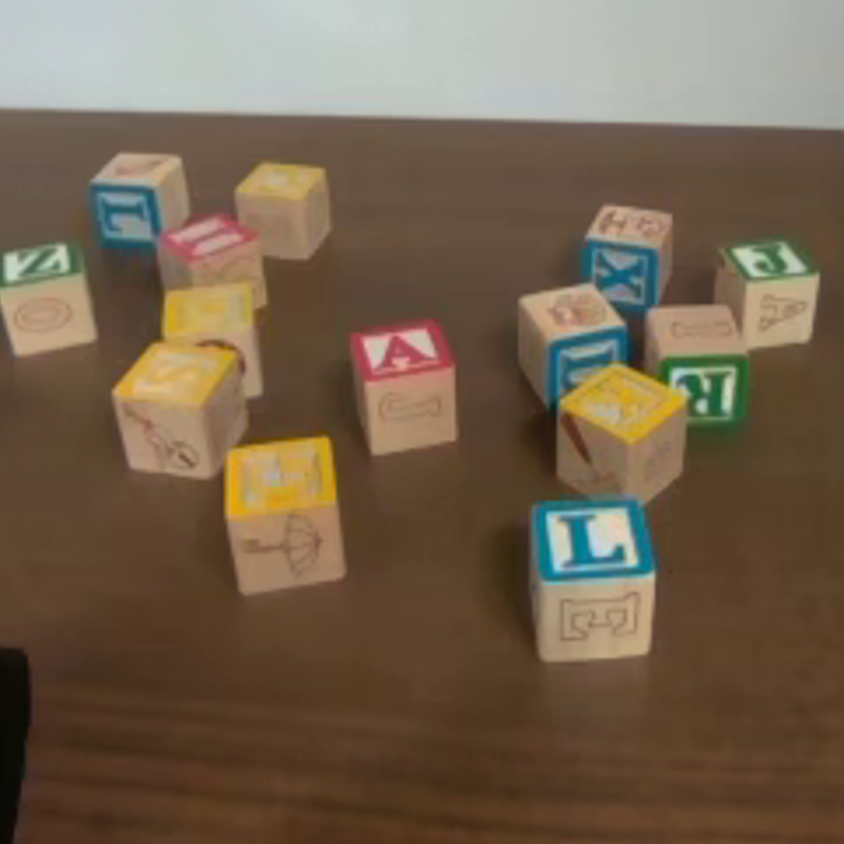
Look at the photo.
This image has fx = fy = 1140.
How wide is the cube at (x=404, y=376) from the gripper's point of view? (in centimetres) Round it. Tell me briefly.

About 3 centimetres, judging by the image.

